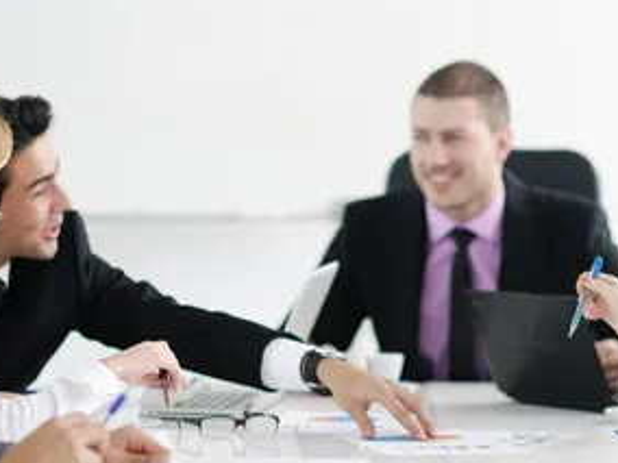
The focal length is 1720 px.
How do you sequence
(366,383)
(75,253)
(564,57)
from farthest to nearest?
(564,57) > (75,253) > (366,383)

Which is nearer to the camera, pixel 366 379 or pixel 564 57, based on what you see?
pixel 366 379

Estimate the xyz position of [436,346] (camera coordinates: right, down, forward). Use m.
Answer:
(0.30, 0.27, 4.04)

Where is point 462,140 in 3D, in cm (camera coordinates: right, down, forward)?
(36, -22, 406)

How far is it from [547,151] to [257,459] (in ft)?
7.18

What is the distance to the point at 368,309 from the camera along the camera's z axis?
13.5 ft

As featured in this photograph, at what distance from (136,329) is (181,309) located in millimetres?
107

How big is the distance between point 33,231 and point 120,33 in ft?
6.89

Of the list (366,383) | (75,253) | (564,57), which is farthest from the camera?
(564,57)

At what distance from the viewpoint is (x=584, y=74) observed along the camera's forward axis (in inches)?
206

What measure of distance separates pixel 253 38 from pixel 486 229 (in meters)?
1.44

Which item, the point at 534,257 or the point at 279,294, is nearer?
the point at 534,257

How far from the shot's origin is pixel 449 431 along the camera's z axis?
111 inches

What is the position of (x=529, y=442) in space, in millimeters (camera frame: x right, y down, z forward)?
(347, 332, 2713)

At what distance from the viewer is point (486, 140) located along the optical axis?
4116mm

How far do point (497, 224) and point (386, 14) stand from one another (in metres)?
1.34

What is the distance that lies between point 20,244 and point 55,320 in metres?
0.20

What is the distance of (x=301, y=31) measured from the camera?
5.25 m

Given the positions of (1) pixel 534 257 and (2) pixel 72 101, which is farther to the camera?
(2) pixel 72 101

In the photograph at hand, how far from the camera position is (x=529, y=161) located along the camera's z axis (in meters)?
4.47

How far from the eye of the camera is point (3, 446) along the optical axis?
2.15 meters

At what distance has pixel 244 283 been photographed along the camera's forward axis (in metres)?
5.27

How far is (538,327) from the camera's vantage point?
3.10 meters
